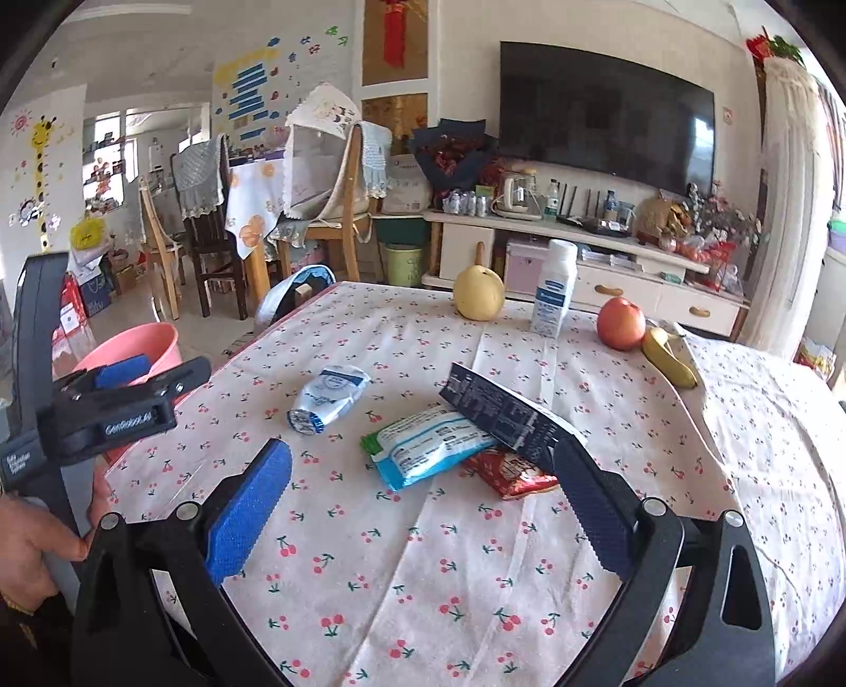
Operator: What depth would a depth sensor at the camera report for the white bottle, in mm? Leave out the unit.
Robot: 413
Operator: Find a banana. Give the pixel, then the depth in mm.
Robot: x=669, y=360, 347 mm
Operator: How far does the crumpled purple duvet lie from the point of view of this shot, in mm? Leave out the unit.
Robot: Crumpled purple duvet not found.
Operator: At which pixel can you see the dark navy carton, and how far away, in mm?
Robot: x=508, y=412, 248 mm
Operator: Locate a crumpled white-and-blue pouch and estimate the distance from the camera (mm).
Robot: x=331, y=397, 300 mm
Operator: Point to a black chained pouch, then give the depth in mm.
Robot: Not visible.
